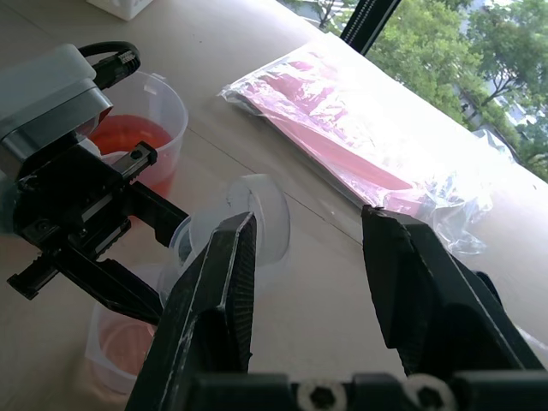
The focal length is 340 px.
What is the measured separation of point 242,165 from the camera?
418 mm

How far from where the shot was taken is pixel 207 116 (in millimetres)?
438

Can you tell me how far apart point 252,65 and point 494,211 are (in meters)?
0.454

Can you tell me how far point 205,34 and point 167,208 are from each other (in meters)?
0.424

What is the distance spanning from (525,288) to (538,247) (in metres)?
0.106

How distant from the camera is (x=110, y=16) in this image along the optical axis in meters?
0.471

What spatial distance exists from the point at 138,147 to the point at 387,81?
22.24 inches

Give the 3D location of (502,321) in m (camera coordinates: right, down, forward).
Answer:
(0.044, 0.020, 0.062)

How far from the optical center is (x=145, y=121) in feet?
1.096

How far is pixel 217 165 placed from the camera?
404 mm

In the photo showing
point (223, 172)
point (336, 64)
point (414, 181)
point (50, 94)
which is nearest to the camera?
point (50, 94)

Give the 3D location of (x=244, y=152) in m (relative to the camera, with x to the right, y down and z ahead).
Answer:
(-0.029, -0.073, 0.429)

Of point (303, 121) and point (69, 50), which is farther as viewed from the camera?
point (303, 121)

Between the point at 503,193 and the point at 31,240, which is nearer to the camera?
the point at 31,240

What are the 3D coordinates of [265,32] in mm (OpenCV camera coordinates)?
(-3, -312, 580)

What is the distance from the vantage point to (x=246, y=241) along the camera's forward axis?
0.273 ft

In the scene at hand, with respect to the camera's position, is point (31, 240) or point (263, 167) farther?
point (263, 167)

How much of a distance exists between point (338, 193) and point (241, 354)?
39.5cm

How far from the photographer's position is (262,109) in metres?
0.464

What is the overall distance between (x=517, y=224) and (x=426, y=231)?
1.977 feet

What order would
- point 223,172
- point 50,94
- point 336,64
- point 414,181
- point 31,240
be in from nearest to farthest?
point 50,94
point 31,240
point 223,172
point 414,181
point 336,64

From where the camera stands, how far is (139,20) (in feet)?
1.595

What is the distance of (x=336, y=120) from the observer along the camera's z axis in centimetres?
50.6
